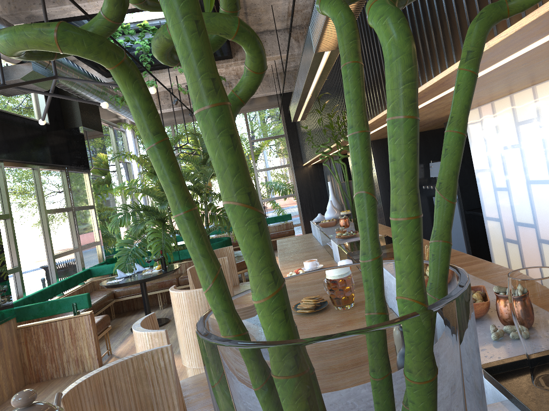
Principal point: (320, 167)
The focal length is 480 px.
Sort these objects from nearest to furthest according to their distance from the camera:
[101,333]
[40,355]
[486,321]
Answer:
[486,321] → [40,355] → [101,333]

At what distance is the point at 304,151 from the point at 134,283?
6113mm

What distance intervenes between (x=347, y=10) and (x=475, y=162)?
4.44 m

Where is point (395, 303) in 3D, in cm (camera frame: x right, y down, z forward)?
(7, 12, 43)

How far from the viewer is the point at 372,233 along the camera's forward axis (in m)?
0.42

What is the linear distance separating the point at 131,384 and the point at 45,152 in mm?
6674

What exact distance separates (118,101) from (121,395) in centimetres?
673

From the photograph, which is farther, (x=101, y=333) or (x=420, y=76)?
(x=101, y=333)

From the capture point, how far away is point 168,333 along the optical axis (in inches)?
246

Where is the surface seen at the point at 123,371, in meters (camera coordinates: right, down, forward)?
(-0.73, 0.76, 1.77)

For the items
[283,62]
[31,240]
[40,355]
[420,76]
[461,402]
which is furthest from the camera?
[283,62]

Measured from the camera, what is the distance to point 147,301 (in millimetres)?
6796

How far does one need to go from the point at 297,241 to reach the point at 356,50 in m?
4.56

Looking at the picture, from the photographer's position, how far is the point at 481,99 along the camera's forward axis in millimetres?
3724

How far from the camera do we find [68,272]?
7.69 metres

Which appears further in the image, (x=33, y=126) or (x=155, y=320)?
(x=33, y=126)

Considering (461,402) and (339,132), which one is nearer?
(461,402)

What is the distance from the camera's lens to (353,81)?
431 millimetres

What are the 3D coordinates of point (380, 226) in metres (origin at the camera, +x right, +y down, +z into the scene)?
(0.62, 0.60, 4.83)

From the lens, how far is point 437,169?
6.24 metres

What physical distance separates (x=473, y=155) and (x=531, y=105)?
1180mm

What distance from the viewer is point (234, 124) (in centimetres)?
27

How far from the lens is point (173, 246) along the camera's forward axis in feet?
28.8
